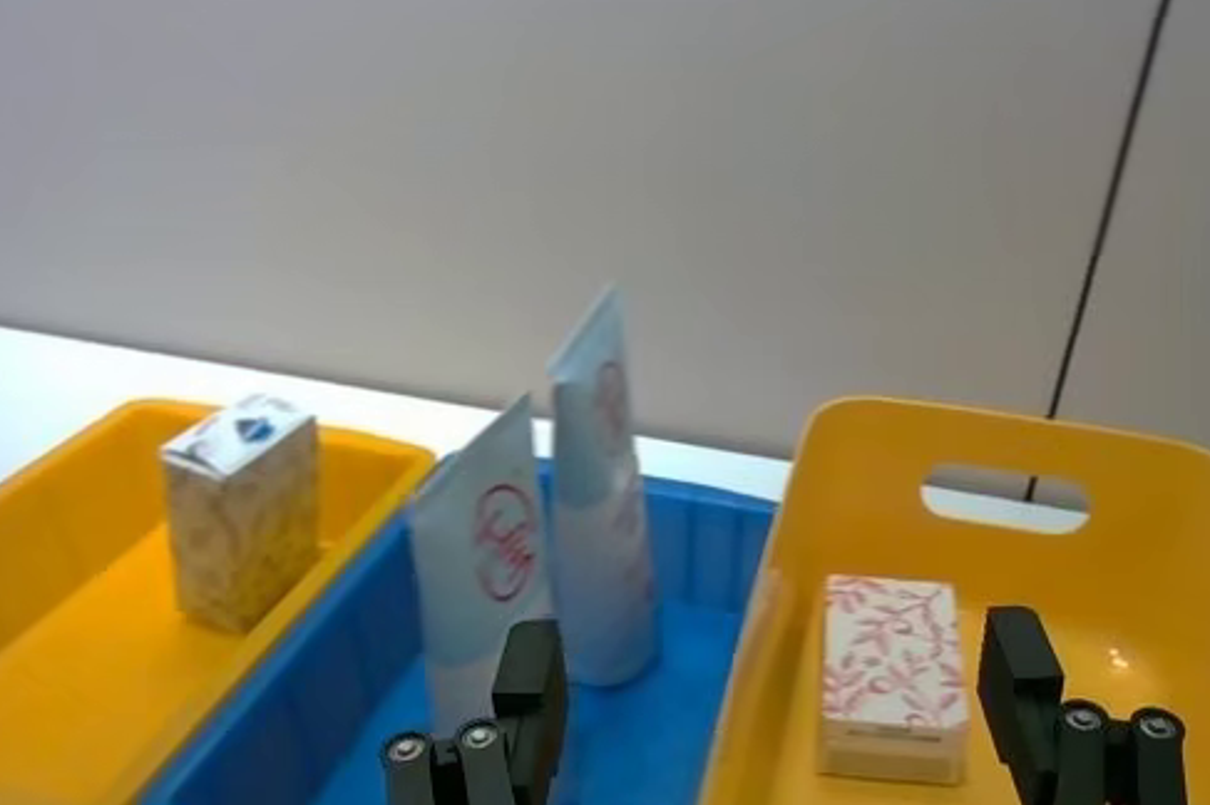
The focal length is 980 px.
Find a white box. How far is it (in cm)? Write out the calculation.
Position in the image: (244, 470)
Edges: (170, 521), (316, 505)
Apparent size = √((316 − 170)² + (521 − 505)²) = 147 px
True size ≈ 6.7 cm
Distance = focal length × true size / apparent size = 980 × 6.7 / 147 = 44.7 cm
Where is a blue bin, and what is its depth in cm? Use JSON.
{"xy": [272, 801], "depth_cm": 36.7}
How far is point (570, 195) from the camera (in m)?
0.580
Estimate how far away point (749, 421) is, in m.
0.645
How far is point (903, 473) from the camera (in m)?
0.487
